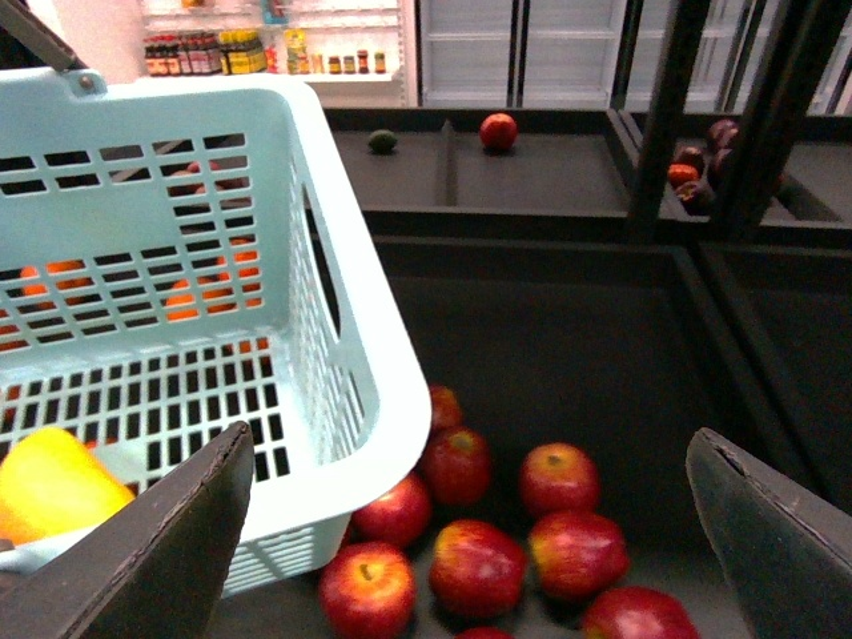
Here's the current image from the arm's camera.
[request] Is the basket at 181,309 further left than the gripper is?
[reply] Yes
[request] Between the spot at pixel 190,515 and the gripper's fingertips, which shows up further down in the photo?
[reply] In the photo, the spot at pixel 190,515 appears further down.
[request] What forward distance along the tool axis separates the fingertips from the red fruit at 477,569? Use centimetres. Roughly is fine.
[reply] The red fruit at 477,569: 18cm.
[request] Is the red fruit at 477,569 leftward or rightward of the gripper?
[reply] right
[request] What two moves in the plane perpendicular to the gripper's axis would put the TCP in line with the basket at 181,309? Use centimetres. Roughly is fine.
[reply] The gripper should go 19cm left and 12cm down.
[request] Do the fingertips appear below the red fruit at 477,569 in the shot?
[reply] No.
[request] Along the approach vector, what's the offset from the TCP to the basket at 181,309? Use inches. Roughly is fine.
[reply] About 11in.
